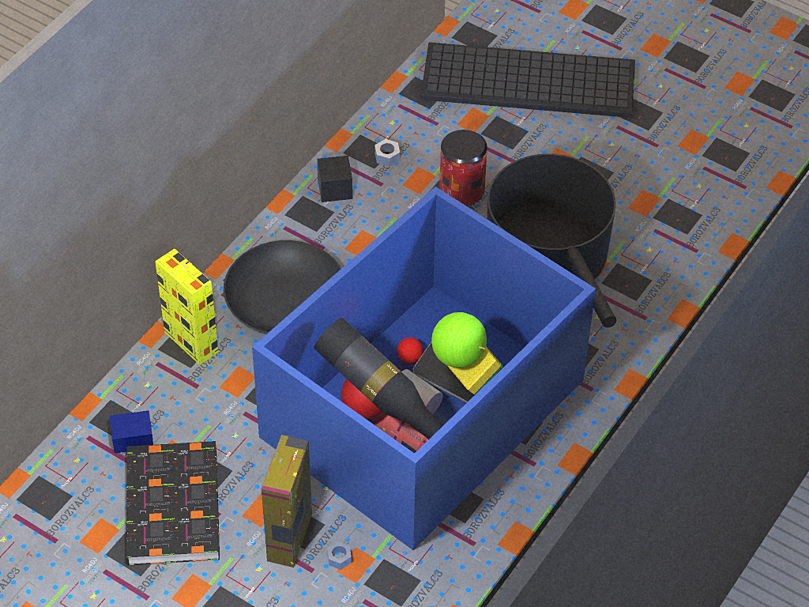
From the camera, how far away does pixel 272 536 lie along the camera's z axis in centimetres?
283.8

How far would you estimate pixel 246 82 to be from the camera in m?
3.569

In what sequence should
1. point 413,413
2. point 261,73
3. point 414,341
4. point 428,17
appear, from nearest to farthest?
point 413,413
point 414,341
point 261,73
point 428,17

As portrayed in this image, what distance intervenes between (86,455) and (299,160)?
1058mm

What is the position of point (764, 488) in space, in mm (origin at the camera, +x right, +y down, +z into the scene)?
(656, 336, 3723)

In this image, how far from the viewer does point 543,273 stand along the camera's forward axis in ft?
9.769

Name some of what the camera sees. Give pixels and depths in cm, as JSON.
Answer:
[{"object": "pot", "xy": [558, 214], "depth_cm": 330.5}]

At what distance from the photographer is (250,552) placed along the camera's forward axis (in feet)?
9.533

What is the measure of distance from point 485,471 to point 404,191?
0.574 metres

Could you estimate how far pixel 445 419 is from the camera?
3050 millimetres

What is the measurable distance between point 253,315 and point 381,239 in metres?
0.292

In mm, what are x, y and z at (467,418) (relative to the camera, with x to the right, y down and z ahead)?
(86, 158, 2801)

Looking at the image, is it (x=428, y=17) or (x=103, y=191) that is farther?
(x=428, y=17)

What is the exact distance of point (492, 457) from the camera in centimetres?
296.4

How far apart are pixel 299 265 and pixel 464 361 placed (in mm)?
399

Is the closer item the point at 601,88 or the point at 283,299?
the point at 283,299

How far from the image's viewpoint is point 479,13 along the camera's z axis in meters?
3.604

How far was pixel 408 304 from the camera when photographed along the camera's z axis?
317.3 cm
